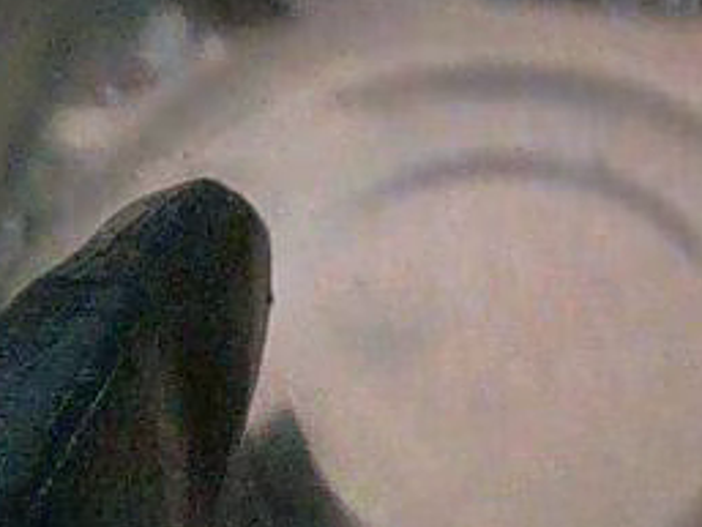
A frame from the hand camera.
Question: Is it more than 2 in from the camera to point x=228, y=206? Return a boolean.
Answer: true

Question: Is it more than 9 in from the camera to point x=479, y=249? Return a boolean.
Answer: false

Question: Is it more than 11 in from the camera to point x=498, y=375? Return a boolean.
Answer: false

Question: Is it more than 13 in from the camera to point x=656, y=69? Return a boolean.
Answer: false

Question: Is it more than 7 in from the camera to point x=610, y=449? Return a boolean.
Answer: false

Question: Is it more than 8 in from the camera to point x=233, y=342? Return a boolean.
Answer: false

